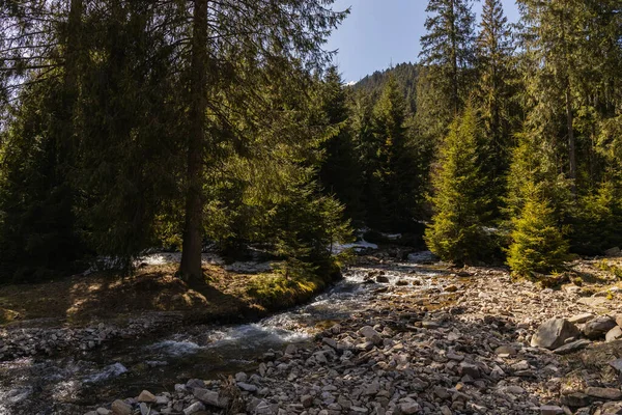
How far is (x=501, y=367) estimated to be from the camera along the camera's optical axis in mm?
6297

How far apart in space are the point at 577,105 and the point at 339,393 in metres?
26.3

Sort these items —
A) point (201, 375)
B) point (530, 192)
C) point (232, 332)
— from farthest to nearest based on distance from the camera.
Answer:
point (530, 192)
point (232, 332)
point (201, 375)

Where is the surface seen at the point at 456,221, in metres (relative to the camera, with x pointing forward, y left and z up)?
(18.20, -7.03, -0.68)

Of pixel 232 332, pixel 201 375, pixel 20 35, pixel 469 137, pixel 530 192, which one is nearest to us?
pixel 201 375

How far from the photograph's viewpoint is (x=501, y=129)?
2859 centimetres

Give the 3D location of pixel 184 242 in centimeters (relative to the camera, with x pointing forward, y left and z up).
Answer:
(1173, 395, -108)

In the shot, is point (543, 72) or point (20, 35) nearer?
point (20, 35)

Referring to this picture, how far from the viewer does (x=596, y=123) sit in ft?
82.0

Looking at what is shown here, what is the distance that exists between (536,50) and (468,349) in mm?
22134

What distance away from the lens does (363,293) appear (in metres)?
13.5

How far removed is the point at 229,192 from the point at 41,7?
288 inches

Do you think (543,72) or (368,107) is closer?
(543,72)

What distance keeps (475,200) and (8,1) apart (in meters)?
18.9

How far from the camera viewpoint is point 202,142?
10.1m

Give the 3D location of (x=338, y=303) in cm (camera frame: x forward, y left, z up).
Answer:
(1201, -87, -305)

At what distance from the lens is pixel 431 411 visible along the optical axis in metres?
4.95

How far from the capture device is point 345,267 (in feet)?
62.0

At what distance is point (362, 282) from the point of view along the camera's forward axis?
50.8ft

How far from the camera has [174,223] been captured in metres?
11.3

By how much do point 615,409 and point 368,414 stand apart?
3035 millimetres

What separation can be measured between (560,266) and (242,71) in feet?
42.4

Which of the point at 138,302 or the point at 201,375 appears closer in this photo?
the point at 201,375
